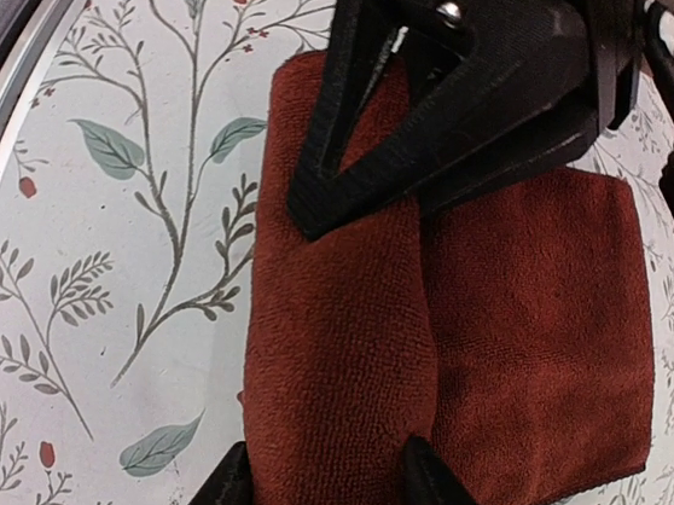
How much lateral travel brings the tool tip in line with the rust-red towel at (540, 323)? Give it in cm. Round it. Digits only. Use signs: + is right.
8
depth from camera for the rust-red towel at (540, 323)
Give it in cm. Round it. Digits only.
14
